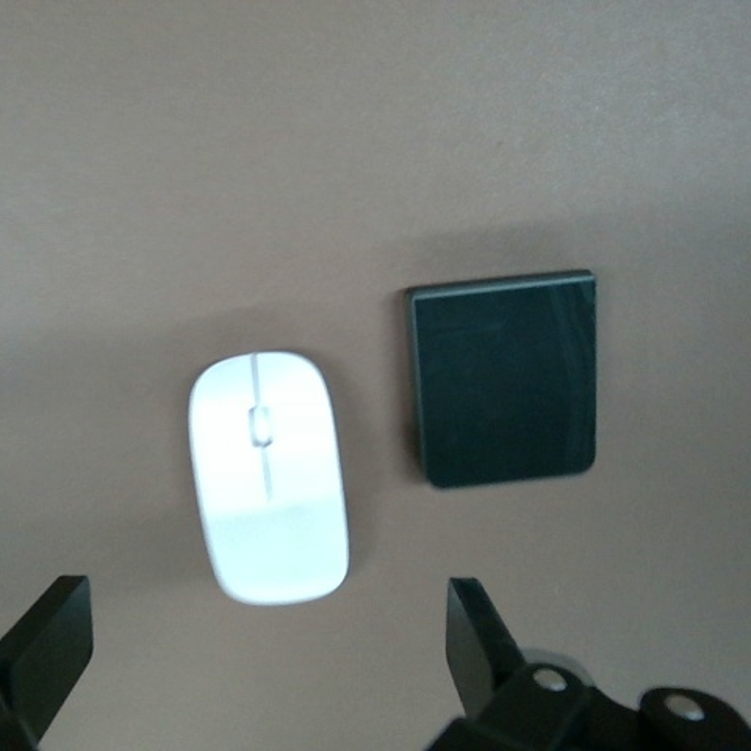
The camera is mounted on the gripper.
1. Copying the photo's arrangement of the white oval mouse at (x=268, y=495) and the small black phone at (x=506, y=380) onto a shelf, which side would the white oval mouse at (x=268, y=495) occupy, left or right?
Left
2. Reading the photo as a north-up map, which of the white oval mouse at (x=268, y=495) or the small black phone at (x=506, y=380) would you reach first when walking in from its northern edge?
The small black phone
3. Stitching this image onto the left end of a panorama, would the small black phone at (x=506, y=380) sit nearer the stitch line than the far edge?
Yes
